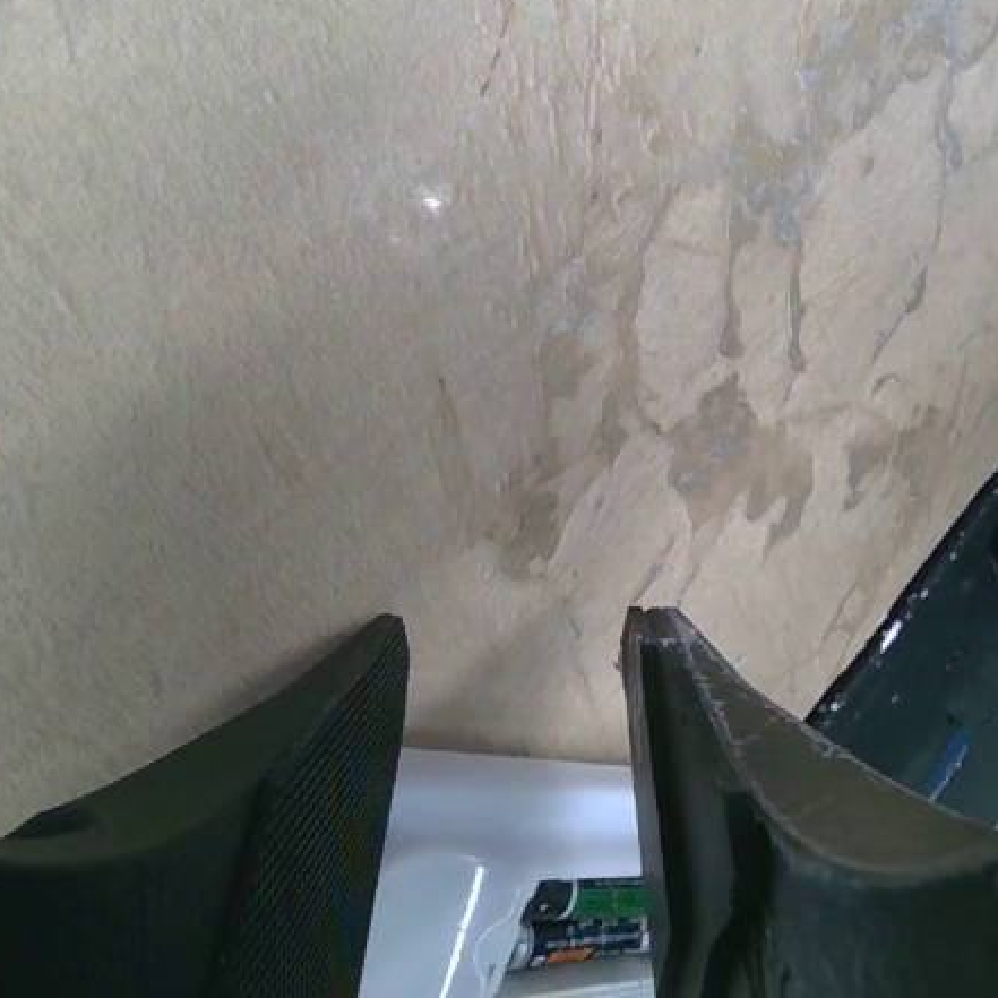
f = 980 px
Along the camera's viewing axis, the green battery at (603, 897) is 174 mm out.
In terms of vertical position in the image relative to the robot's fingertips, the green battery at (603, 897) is further down.
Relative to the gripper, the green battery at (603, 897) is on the right.
